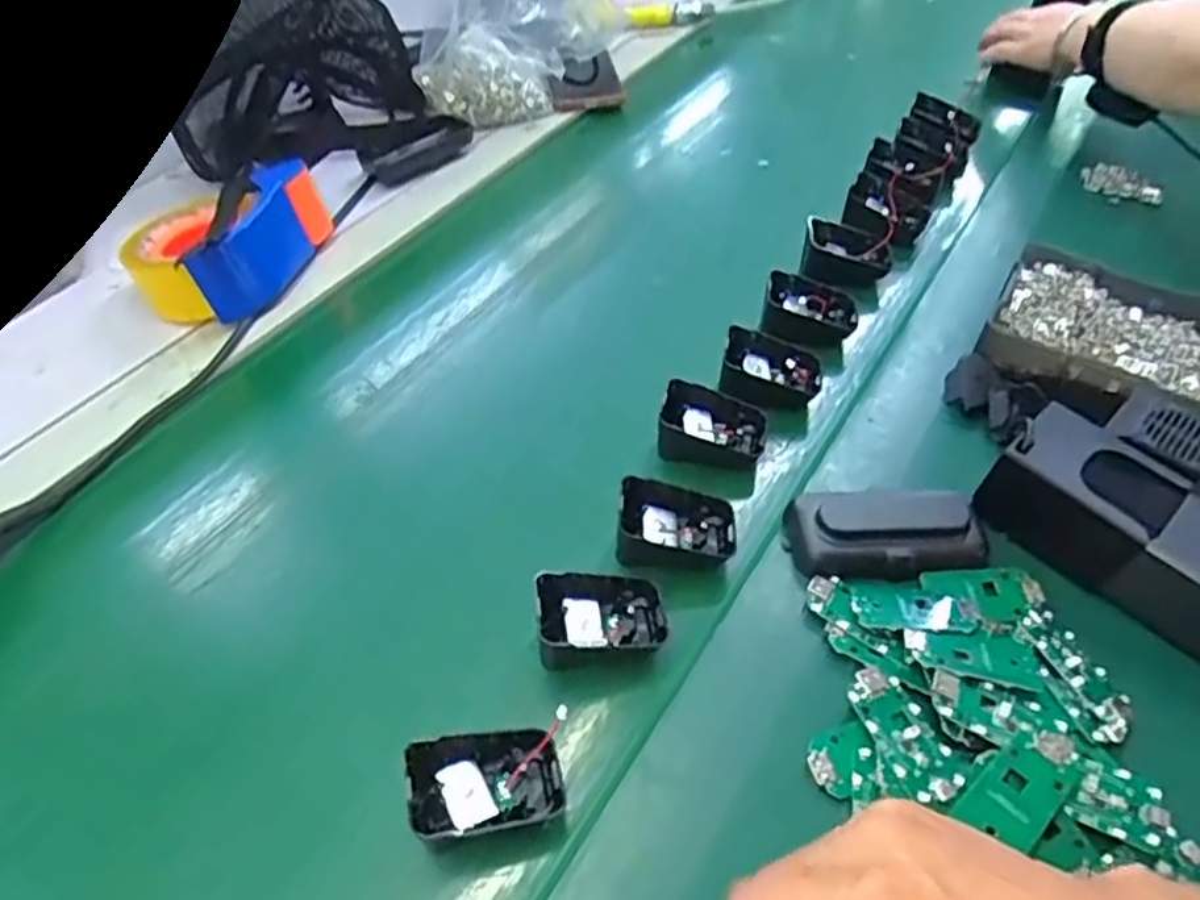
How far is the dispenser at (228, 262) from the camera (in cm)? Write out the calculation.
Endpoints: (143, 297), (324, 203)
Actual span ~ 15.9 cm
Span in the image = sqrt((324 - 143)**2 + (297 - 203)**2) = 204 px
Focal length ~ 810 px
Distance from the camera = focal length * actual span / span in the image = 810 * 15.9 / 204 = 63.1 cm
